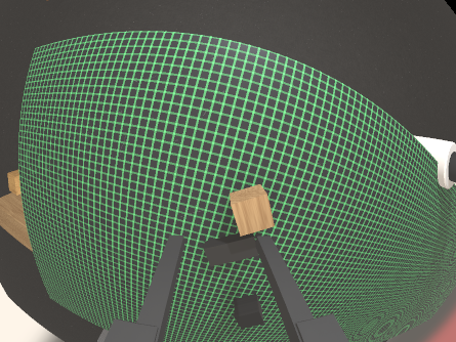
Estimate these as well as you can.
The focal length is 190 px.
closer to the fingers: the cube located at (251, 210) or the spot at pixel (373, 275)
Answer:
cube located at (251, 210)
For a student exercise: find the displacement, in the gripper frame, from the fingertips to the block located at (248, 311). (in millimeters) Just the number. Use signs: + is right and up and forward.
Answer:
[42, -125, 16]
The gripper tips — how far from the block located at (230, 249)? (in millimeters) Just the number.
Answer:
43
Which is closer to the manipulator's fingertips, the spot at pixel (359, 279) or the spot at pixel (201, 78)?
Answer:
spot at pixel (201, 78)
